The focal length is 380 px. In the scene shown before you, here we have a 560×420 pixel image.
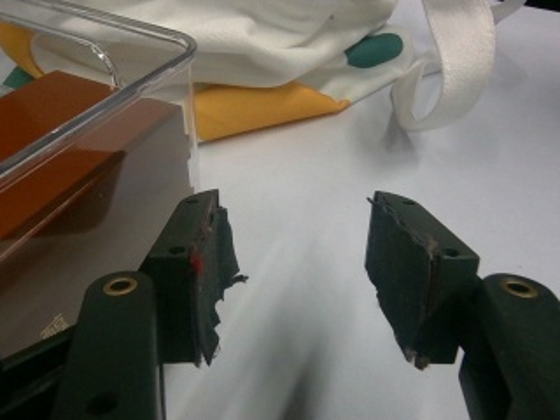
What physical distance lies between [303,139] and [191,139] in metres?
0.098

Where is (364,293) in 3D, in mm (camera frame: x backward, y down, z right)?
(-144, 31, 32)

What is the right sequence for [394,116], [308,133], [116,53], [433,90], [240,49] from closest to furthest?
[116,53]
[240,49]
[308,133]
[394,116]
[433,90]

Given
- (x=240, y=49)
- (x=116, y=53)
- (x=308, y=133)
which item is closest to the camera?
(x=116, y=53)

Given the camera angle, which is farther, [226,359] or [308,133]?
[308,133]

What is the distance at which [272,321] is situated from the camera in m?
0.132

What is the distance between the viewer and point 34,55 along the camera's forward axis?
0.534 feet

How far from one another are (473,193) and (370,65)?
0.360 feet

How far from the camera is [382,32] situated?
0.253m

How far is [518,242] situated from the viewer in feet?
0.557

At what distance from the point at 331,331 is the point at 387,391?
0.081 feet

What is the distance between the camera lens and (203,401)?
0.367 feet

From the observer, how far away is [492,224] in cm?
17.6

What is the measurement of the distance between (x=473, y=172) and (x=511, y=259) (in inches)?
2.20

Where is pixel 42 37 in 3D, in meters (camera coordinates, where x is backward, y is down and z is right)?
(-0.155, -0.073, -0.101)

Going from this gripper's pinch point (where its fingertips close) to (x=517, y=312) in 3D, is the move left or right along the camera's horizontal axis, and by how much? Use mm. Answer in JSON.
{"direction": "right", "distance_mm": 35}

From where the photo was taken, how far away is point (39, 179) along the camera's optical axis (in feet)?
0.273

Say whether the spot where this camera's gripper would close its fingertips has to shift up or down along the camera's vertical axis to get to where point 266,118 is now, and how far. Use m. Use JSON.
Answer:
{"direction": "up", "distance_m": 0.055}

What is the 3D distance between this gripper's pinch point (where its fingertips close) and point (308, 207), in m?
0.060

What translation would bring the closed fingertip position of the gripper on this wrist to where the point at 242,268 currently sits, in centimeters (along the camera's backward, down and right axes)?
(-3.2, 1.5, -1.8)

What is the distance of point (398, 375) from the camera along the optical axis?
0.124 meters

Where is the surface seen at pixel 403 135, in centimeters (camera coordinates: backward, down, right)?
(-21.9, -4.2, 7.0)

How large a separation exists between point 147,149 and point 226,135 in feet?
0.321

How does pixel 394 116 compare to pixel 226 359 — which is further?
pixel 394 116

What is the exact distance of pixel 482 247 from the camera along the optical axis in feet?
0.543

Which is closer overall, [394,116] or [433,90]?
[394,116]

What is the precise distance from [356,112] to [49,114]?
172 mm
